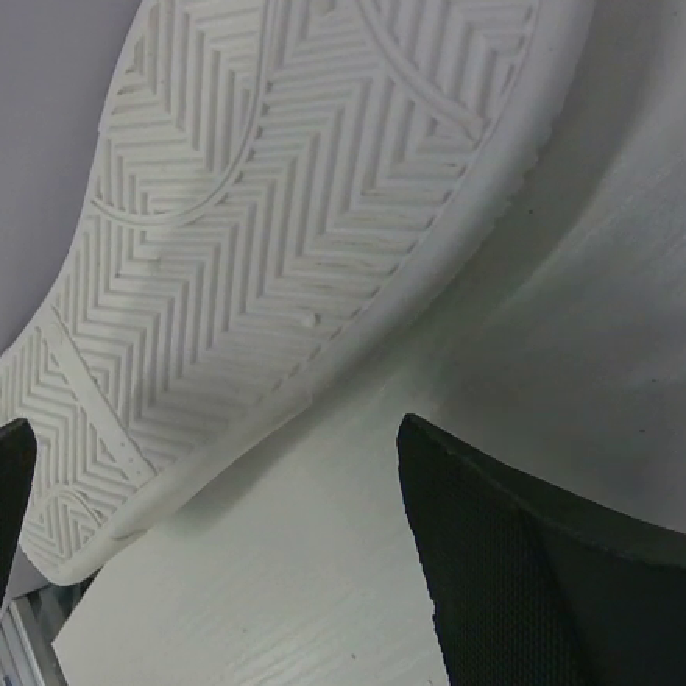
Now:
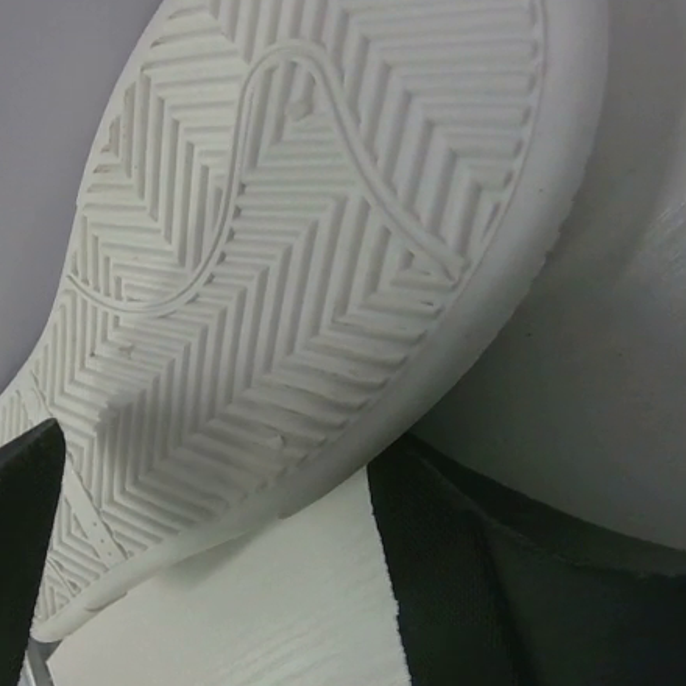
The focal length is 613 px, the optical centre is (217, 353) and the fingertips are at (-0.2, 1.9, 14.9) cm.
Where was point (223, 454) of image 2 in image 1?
[256, 345]
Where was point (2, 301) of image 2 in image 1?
[23, 236]
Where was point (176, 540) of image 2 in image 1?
[208, 444]
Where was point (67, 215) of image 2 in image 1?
[89, 143]
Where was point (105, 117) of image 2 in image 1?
[128, 40]
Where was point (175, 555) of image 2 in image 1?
[206, 463]
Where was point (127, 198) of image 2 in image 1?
[152, 115]
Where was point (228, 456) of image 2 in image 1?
[260, 346]
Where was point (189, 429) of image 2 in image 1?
[220, 327]
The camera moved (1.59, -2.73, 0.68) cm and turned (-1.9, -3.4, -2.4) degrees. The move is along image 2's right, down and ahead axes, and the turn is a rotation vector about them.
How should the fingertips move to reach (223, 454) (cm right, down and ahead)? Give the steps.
Match in image 1: (256, 345)
Lens distortion: small
With the camera's turn undone = (256, 345) rotated by (1.9, 3.4, 2.4) degrees = (293, 327)
Parallax in y = 327 - 454 = -127 px
Pixels from centre = 327 - 353 = -26 px
Depth = (focal length * move down - pixels from centre * move ahead) / parallax = (613 * (-2.73) - (-26) * 0.68) / (-127) = (-1673.49 - (-17.68)) / (-127) = -1655.81 / (-127) = 13.0 cm
Right of the camera = (x - centre x) * depth / focal length = (223 - 217) * 13.0 / 613 = 0.1 cm
Down from the camera = (y - centre y) * depth / focal length = (454 - 353) * 13.0 / 613 = 2.1 cm
From the fingertips = (right, down, depth) - fingertips = (0.1, 2.1, 13.0) - (-0.2, 1.9, 14.9) = (0.3, 0.2, -1.9) cm
Between the fingers? maybe
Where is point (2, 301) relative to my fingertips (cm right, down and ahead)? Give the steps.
Match in image 1: (23, 236)
Lens distortion: small
With the camera's turn undone = (23, 236) rotated by (1.9, 3.4, 2.4) degrees = (67, 210)
Parallax in y = 210 - 301 = -91 px
Pixels from centre = 210 - 353 = -143 px
Depth = (focal length * move down - pixels from centre * move ahead) / parallax = (613 * (-2.73) - (-143) * 0.68) / (-91) = (-1673.49 - (-97.24)) / (-91) = -1576.25 / (-91) = 17.3 cm
Right of the camera = (x - centre x) * depth / focal length = (2 - 217) * 17.3 / 613 = -6.1 cm
Down from the camera = (y - centre y) * depth / focal length = (301 - 353) * 17.3 / 613 = -1.5 cm
From the fingertips = (right, down, depth) - fingertips = (-6.1, -1.5, 17.3) - (-0.2, 1.9, 14.9) = (-5.9, -3.4, 2.4) cm
Between the fingers? no
